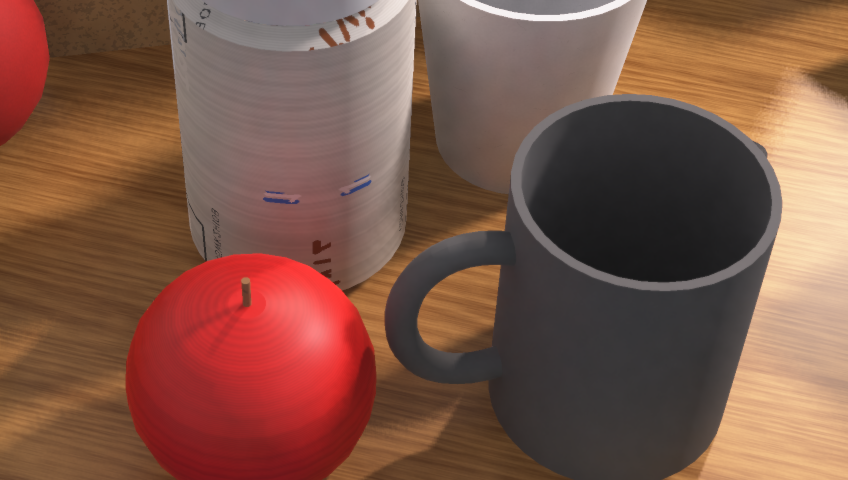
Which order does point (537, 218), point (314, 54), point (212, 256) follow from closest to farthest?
1. point (314, 54)
2. point (537, 218)
3. point (212, 256)

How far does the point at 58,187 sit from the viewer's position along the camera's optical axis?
0.59m

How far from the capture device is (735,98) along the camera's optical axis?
24.99 inches

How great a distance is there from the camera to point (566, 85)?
547 millimetres

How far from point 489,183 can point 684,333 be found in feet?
0.50

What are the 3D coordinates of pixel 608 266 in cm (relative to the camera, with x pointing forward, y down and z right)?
(54.8, 0.9, 6.2)

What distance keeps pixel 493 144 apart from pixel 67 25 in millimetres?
175

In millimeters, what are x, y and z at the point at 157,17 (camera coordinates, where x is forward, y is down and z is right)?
(632, -86, -103)

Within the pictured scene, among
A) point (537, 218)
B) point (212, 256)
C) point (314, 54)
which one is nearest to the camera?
point (314, 54)

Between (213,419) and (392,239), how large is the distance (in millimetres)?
122

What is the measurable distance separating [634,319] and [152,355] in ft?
0.45

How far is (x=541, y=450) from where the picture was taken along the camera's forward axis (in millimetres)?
512

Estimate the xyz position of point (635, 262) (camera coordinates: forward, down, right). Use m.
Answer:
(0.545, 0.007, 0.070)

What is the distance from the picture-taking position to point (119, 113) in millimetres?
616

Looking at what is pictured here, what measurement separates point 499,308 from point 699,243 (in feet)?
0.23

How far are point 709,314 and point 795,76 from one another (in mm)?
218

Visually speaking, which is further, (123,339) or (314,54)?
(123,339)

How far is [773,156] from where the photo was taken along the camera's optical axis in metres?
0.61

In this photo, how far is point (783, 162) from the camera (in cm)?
61.2

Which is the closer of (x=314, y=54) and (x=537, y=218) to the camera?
(x=314, y=54)

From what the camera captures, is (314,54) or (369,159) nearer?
(314,54)

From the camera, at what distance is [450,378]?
19.98 inches

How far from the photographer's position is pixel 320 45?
47.0 centimetres
